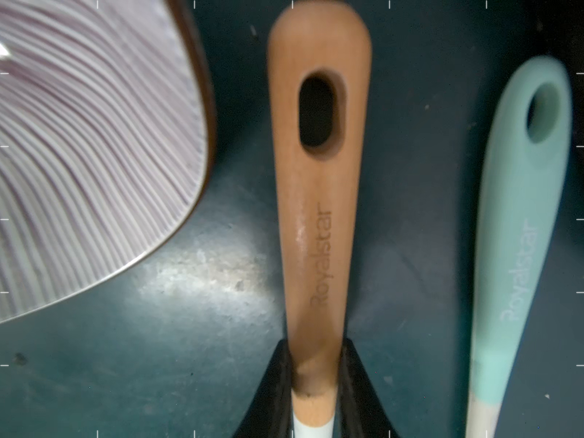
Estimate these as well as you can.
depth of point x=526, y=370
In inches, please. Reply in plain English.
In camera coordinates, point x=526, y=370 has a depth of 3.9 inches.

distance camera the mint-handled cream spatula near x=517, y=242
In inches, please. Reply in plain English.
The depth at the mint-handled cream spatula near x=517, y=242 is 2.6 inches.

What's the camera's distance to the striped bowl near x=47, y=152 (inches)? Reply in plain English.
The estimated depth of the striped bowl near x=47, y=152 from the camera is 2.5 inches.

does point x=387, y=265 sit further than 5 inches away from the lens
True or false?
false

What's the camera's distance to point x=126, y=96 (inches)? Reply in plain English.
Point x=126, y=96 lies at roughly 2.2 inches from the camera.

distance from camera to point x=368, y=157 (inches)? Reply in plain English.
In camera coordinates, point x=368, y=157 has a depth of 2.7 inches.

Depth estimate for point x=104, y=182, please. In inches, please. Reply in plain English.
Relative to the camera, point x=104, y=182 sits at a depth of 2.6 inches.

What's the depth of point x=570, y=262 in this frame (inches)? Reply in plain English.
Point x=570, y=262 has a depth from the camera of 3.0 inches.

